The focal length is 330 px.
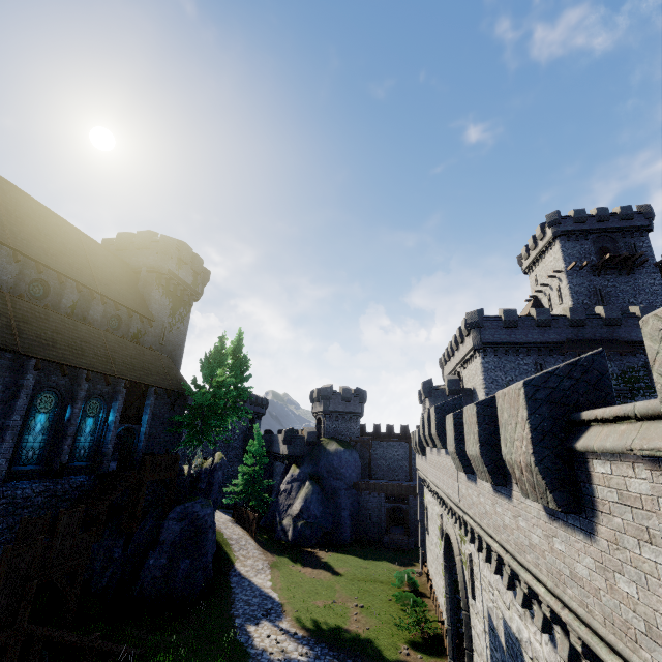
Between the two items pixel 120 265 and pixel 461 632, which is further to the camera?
pixel 120 265

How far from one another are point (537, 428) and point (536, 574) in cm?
298

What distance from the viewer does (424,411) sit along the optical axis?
1708 inches

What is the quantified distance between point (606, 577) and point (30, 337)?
2274cm

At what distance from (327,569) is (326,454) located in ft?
45.2

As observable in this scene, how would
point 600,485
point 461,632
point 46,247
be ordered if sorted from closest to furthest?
1. point 600,485
2. point 461,632
3. point 46,247

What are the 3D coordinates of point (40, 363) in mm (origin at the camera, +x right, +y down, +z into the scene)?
(-15093, 1695, 17219)

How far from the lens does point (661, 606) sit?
3.15 m

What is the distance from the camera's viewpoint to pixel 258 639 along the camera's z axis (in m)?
18.1

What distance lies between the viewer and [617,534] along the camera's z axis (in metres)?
3.76

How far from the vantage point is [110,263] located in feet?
91.2

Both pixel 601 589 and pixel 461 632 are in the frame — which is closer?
pixel 601 589

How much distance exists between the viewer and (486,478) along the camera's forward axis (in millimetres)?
7676

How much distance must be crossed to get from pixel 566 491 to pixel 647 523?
1.23 m

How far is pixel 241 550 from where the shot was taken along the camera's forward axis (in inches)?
1167

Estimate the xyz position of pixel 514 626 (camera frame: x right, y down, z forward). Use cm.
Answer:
(461, 741, 830)

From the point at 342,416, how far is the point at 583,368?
4197cm

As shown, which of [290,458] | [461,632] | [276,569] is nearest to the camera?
[461,632]

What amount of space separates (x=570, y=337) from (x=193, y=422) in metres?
35.2

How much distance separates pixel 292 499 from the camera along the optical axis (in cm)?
3806

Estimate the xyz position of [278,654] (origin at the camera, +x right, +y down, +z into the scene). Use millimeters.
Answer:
(-2680, 16586, 16984)

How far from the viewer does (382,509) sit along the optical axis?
1460 inches

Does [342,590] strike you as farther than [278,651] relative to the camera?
Yes
